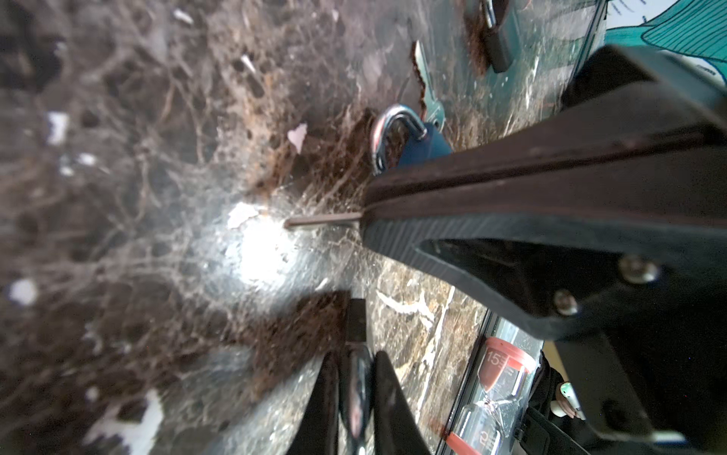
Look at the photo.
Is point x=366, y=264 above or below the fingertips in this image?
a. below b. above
b. above

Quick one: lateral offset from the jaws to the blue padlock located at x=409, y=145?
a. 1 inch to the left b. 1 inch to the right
b. 1 inch to the right

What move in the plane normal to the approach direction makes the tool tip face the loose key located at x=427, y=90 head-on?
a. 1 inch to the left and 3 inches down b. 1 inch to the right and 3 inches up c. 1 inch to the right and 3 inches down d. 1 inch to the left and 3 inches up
b. 1 inch to the right and 3 inches up

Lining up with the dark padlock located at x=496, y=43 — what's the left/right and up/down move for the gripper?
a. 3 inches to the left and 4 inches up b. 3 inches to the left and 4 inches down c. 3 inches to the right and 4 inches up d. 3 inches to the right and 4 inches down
c. 3 inches to the right and 4 inches up

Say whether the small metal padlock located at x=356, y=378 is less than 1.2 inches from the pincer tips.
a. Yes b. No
a. Yes

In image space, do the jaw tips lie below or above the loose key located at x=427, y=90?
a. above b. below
b. below

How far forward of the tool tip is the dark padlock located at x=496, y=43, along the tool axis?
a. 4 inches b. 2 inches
a. 4 inches

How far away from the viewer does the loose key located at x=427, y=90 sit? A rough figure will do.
5 inches

